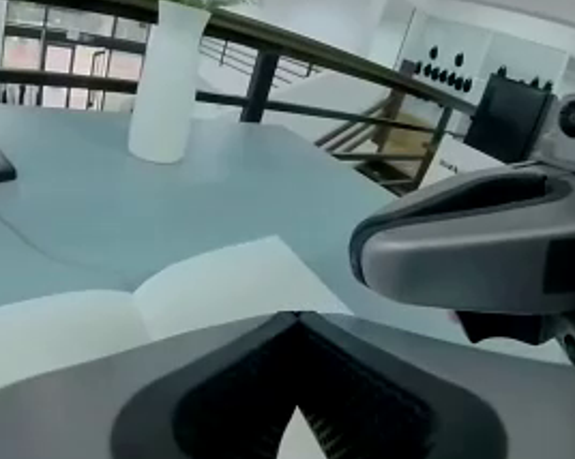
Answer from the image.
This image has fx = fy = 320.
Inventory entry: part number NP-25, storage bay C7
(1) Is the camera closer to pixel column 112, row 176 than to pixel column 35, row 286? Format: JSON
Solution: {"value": false}
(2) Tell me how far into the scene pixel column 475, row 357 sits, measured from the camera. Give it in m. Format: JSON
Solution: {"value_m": 0.074}
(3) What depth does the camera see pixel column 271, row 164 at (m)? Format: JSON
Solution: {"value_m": 0.625}
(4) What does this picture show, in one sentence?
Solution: It shows a close-up view past a robot's gripper toward a table with an open blank book and a white vase, with railings in the background.
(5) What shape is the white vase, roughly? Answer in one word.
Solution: Cylindrical
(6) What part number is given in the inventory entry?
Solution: NP-25
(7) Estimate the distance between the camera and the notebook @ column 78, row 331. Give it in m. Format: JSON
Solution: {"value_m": 0.219}
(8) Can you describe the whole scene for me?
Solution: A robot gripper is close to the camera over a bluish-grey table, where an open book with blank pages lies near a white vase holding some greenery. Another grey and black mechanical part reaches in from the right. Behind the table are dark railings, and white shelves with dark items stand at the upper right.
